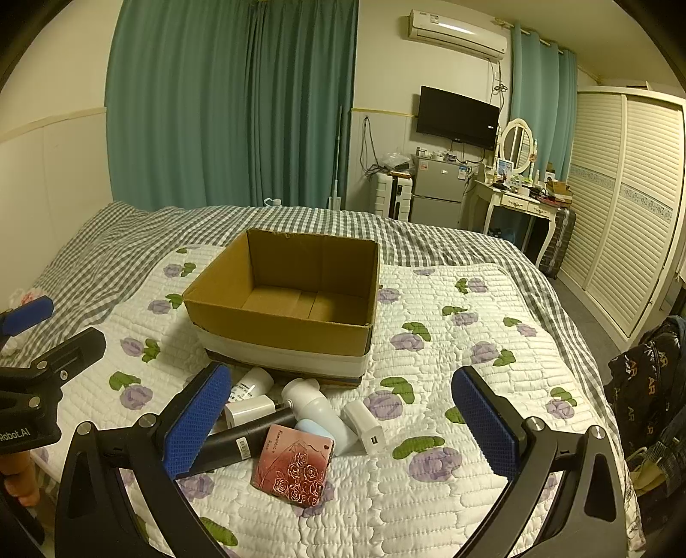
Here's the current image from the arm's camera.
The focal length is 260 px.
The distance between the lens and the point at (x=375, y=78) is 1.71 m.
The camera is separated from the point at (x=208, y=326) by 0.28 m.
The 3D distance between the point at (x=448, y=271) and the point at (x=501, y=213) comes to 2.04 m.
Looking through the camera, the point at (x=448, y=271) is about 0.52 m away.
